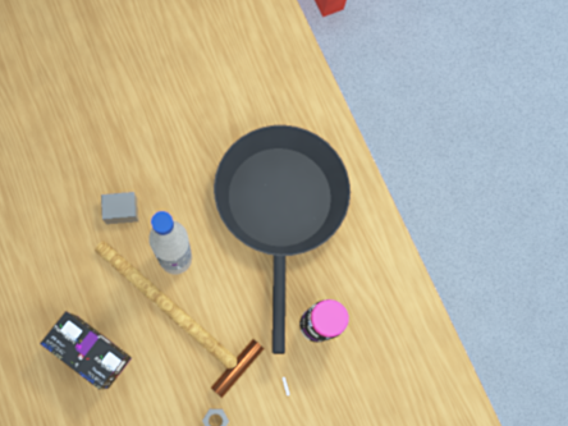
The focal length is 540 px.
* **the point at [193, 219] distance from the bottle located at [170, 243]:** 19 cm
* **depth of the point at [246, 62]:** 107 cm
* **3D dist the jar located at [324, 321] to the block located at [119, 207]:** 40 cm
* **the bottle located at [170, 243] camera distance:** 78 cm
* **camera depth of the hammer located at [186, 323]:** 89 cm
